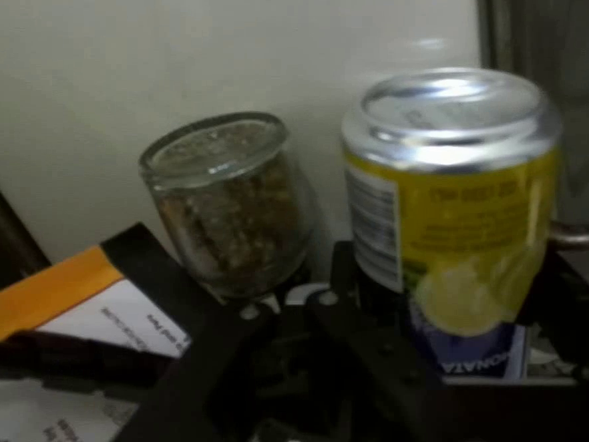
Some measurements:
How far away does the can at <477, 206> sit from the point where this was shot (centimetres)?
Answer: approx. 11.1cm
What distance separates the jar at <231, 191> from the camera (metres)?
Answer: approx. 0.133m
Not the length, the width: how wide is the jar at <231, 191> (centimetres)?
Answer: approx. 4.1cm
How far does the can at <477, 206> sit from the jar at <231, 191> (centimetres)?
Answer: approx. 6.5cm
